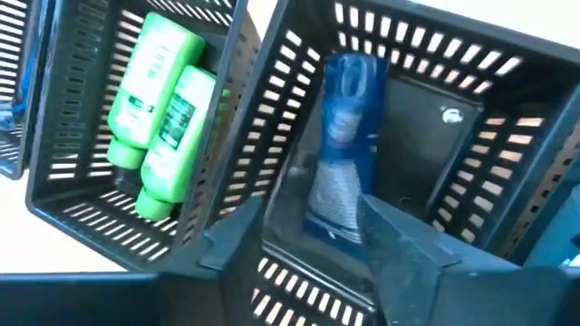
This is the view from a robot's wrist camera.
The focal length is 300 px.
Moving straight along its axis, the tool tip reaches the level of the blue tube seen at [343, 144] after 3.9 centimeters.
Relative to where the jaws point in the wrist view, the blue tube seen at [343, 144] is 1.5 centimeters up.
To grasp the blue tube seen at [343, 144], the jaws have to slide right.
